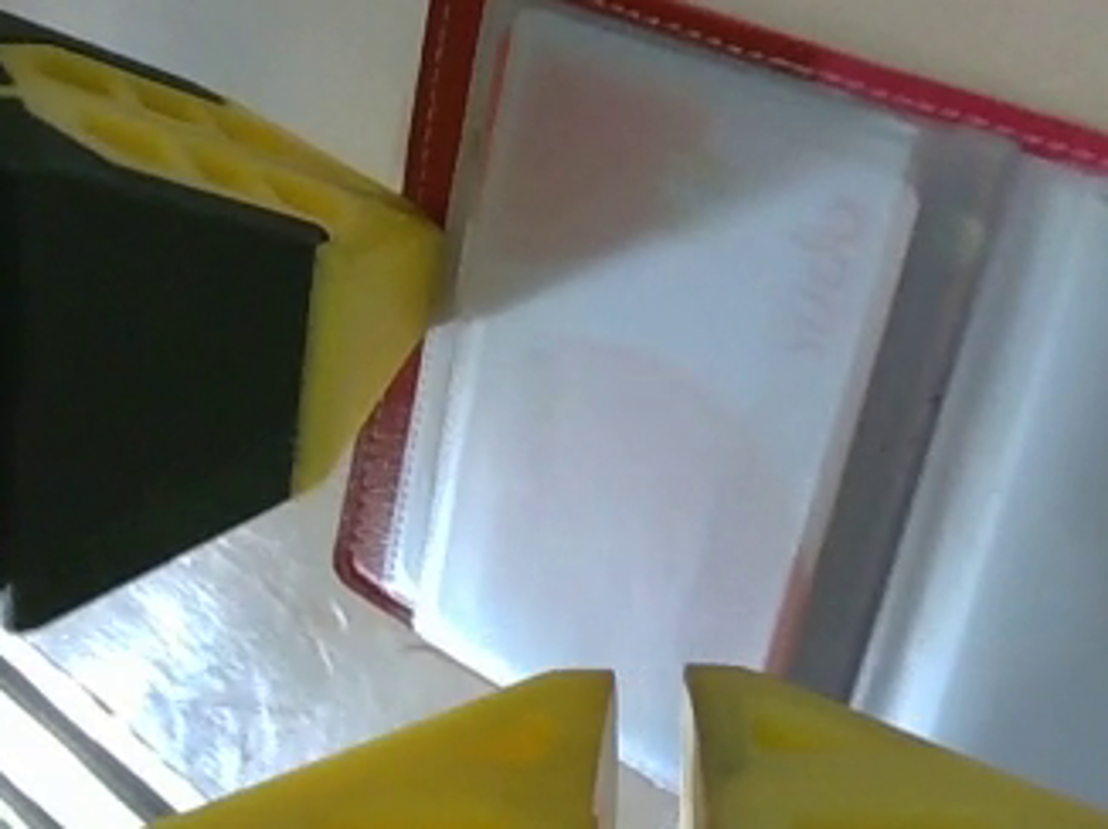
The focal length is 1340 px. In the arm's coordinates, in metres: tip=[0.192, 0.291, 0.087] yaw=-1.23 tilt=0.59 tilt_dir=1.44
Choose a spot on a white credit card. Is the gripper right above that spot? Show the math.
White credit card: at (688, 222)
Spot straight below the gripper: (951, 455)
Gap right in the image ≈ -0.033 m
Gap up in the image ≈ 0.022 m
Image right, in the arm's axes = (cos(yaw), sin(yaw)) = (cos(-1.23), sin(-1.23)) = (0.334, -0.942)
Image up, in the arm's axes = (-sin(yaw), cos(yaw)) = (0.942, 0.334)
Move = gap right * image right + gap up * image up = -0.033 * (0.334, -0.942) + 0.022 * (0.942, 0.334) = (0.010, 0.038) m
Goal = tip + move = (0.192, 0.291) + (0.010, 0.038) = (0.202, 0.329) m
Length of the move = sqrt(0.010^2 + 0.038^2) = 0.039 m
Lined up (within 0.02 m)? 0.039 >= 0.02, so no
